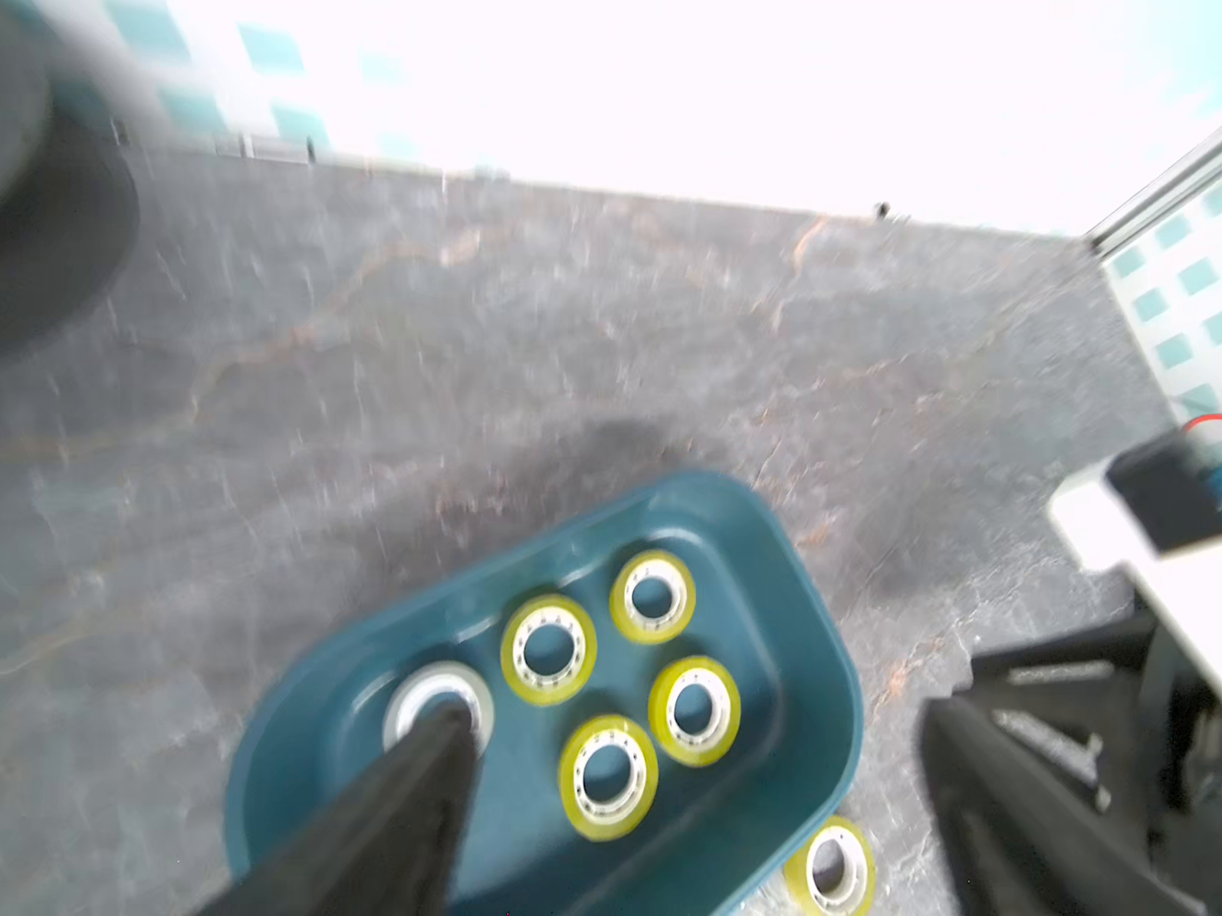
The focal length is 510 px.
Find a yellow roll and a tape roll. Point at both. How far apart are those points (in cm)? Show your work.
Yellow roll: pixel (546, 611), depth ≈ 27.3 cm
Tape roll: pixel (699, 748), depth ≈ 27.1 cm
Difference in the image plane ≈ 10.6 cm
Depth difference = 27.3 - 27.1 = 0.2 cm
Total distance = √(difference in the image plane² + depth difference²) = √(10.6² + 0.2²) = 10.6 cm
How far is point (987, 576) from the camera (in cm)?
38.9
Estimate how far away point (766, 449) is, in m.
0.369
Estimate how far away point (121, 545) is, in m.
0.242
